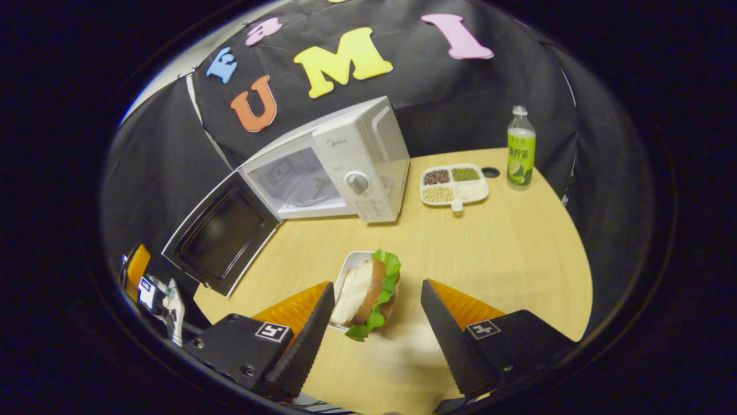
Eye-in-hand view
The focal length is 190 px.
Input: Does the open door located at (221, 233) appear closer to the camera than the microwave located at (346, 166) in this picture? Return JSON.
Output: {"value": false}
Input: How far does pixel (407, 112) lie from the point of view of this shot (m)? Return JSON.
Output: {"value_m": 0.581}
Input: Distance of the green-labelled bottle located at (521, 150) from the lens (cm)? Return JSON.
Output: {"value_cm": 25.8}
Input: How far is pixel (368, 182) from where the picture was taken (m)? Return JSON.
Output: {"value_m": 0.319}
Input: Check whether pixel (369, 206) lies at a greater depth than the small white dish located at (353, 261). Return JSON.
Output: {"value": true}
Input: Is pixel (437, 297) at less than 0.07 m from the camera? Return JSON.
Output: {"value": false}
